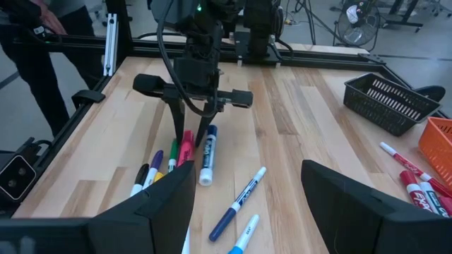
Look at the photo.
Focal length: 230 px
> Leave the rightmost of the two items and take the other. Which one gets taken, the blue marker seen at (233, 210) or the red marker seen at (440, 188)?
The blue marker
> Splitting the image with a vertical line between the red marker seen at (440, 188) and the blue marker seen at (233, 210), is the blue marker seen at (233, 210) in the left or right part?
Left
